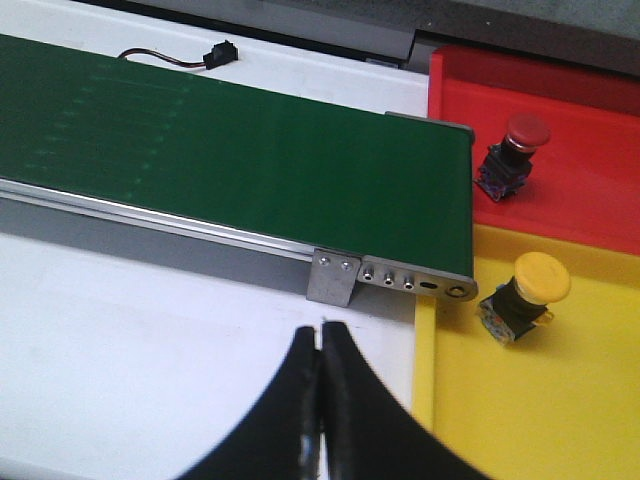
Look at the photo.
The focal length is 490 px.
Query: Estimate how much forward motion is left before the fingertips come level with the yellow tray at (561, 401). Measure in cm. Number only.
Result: 19.4
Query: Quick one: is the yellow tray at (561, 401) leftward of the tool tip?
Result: No
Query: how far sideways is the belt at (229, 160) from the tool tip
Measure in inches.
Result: 2.8 to the left
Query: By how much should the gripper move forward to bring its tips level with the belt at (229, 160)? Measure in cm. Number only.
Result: 26.8
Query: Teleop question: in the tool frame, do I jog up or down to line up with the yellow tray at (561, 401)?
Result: down
